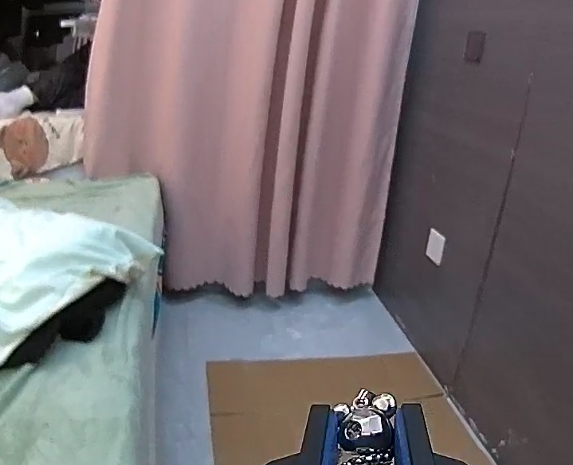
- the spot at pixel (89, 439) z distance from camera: 20.4 inches
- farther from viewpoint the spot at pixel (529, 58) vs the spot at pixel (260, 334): the spot at pixel (260, 334)
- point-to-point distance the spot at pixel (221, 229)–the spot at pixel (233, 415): 25.8 inches
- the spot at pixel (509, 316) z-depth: 41.6 inches
